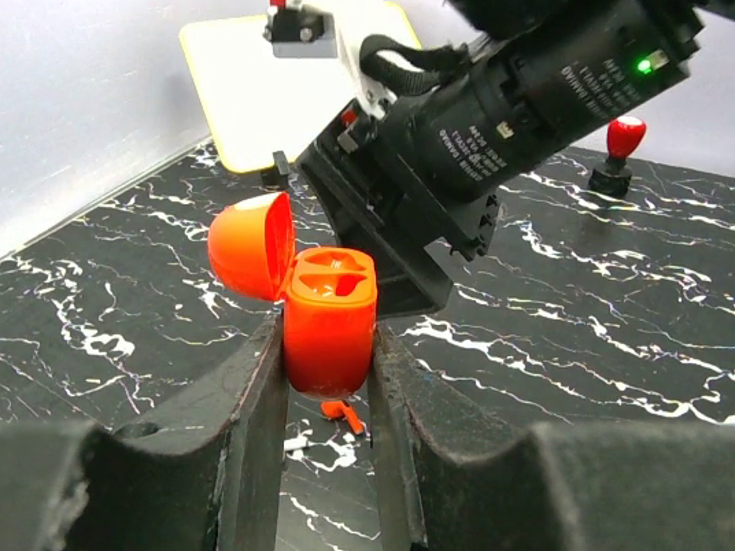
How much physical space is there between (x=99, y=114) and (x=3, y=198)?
0.142 meters

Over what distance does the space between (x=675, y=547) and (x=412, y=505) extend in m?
0.036

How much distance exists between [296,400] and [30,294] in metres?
0.268

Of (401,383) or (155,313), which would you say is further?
(155,313)

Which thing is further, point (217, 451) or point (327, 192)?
point (327, 192)

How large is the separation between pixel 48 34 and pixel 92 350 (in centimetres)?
33.4

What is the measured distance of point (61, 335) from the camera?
41.0 centimetres

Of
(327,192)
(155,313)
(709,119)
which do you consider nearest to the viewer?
(327,192)

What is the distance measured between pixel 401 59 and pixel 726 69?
0.548m

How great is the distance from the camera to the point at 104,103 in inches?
22.89

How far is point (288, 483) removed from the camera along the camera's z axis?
318 millimetres

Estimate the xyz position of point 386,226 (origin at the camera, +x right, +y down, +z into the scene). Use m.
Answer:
(0.008, -0.023, 0.250)

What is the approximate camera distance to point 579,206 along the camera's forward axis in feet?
1.887

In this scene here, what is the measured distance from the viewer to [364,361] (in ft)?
0.402

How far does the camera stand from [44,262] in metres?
0.484

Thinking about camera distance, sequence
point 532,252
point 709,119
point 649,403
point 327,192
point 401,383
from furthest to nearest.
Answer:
point 709,119 > point 532,252 > point 649,403 > point 327,192 > point 401,383

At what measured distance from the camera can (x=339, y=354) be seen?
0.391 feet

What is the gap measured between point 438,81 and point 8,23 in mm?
454

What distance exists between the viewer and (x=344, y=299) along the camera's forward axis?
11.6 cm

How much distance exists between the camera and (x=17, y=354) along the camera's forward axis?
1.287 feet

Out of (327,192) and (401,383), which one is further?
(327,192)

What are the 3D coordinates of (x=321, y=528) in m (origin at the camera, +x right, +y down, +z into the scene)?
(-0.026, 0.140, 0.297)

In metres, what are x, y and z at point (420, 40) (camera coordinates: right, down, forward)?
(0.074, -0.331, 0.756)
